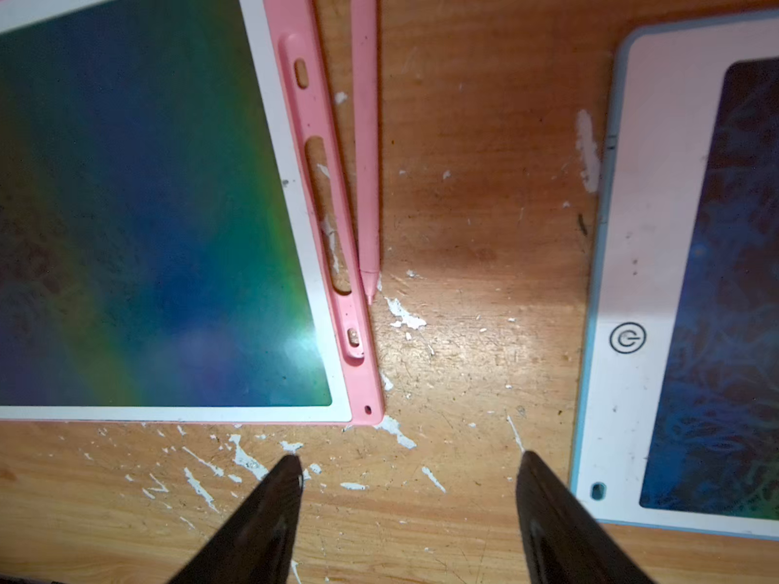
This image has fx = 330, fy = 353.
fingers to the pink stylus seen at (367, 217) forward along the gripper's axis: 69 millimeters.
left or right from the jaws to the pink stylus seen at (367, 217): Left.
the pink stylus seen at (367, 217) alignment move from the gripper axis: Left: 20 millimeters and up: 52 millimeters.
